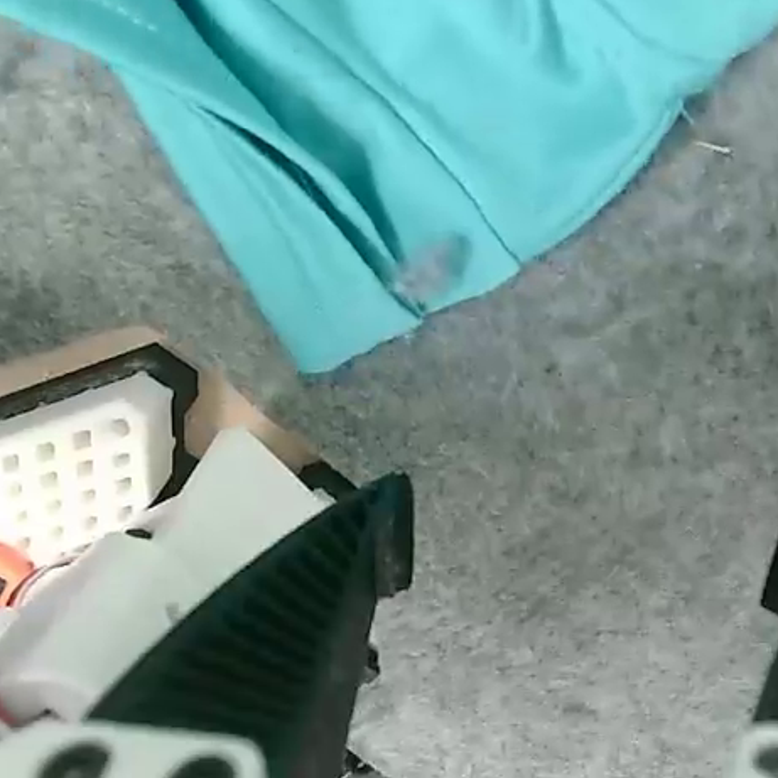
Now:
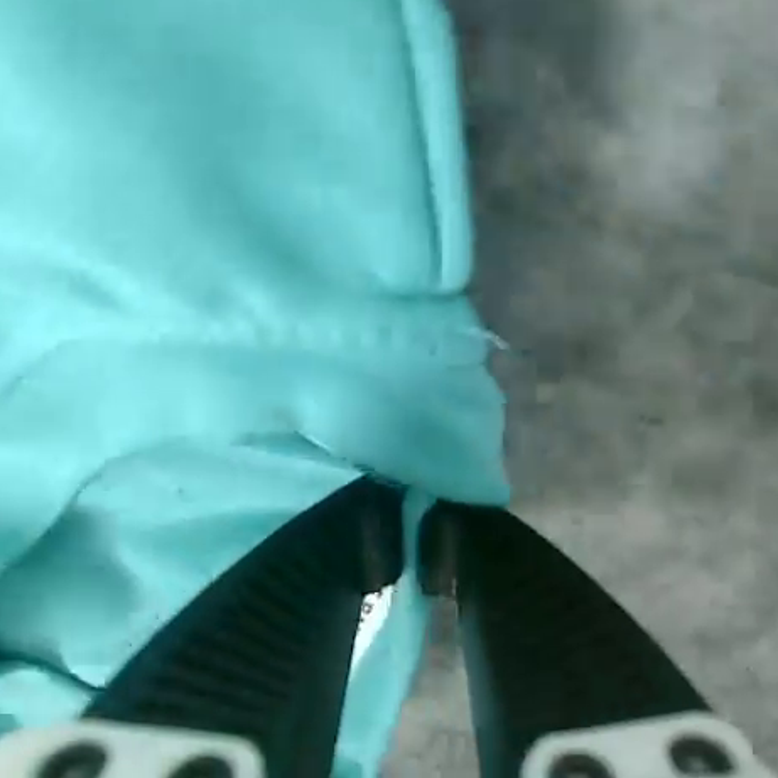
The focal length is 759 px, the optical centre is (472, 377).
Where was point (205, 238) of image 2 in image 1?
out of view
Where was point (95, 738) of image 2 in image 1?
on the gripper
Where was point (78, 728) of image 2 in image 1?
on the gripper
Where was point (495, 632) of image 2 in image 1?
on the gripper
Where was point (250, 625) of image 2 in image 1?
on the gripper
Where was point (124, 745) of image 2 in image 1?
on the gripper
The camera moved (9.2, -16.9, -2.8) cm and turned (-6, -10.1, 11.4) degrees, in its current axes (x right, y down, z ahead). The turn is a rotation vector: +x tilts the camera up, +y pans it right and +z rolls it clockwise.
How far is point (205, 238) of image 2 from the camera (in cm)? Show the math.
Match in image 1: out of view, so can't triangulate
Depth: about 9.6 cm
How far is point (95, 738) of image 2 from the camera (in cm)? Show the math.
Match in image 1: it moves with the camera, so can't triangulate
Depth: about 7.3 cm
